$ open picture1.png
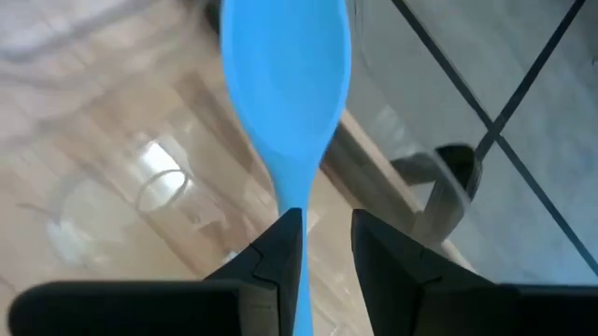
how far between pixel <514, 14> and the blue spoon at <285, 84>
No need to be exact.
2.48 m
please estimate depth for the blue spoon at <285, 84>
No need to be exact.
0.12 m
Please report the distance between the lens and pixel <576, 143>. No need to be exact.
1.96 m
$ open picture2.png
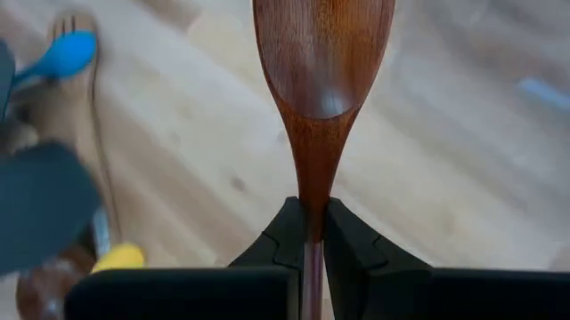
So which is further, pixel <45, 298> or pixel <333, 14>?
pixel <45, 298>
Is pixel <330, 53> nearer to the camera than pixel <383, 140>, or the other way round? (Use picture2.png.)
pixel <330, 53>
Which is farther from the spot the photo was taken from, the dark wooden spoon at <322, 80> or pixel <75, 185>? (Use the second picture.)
pixel <75, 185>
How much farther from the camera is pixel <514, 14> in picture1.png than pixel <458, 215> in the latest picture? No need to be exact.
1.72 m
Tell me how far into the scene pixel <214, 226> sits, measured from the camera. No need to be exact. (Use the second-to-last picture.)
0.18 m
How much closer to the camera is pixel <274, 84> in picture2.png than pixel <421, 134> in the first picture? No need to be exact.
1.35 m
